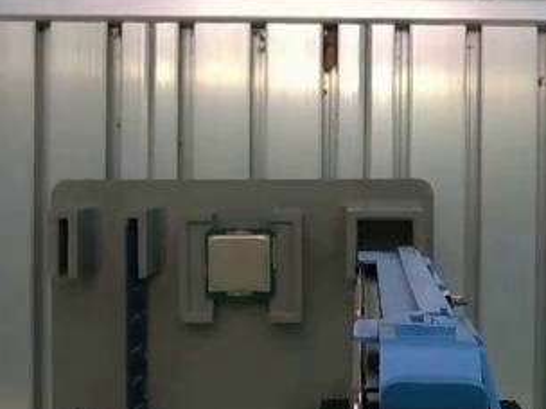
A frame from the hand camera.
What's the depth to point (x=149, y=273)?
In this image, the depth of point (x=149, y=273) is roughly 0.383 meters.
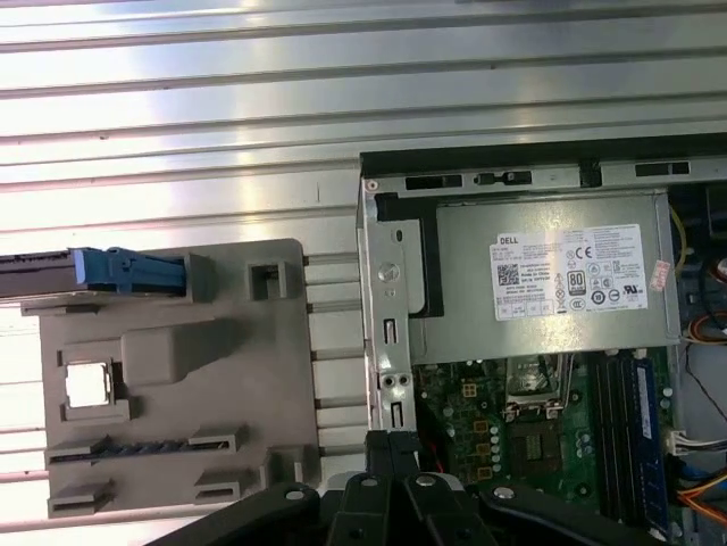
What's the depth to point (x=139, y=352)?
In this image, the depth of point (x=139, y=352) is roughly 0.228 meters.
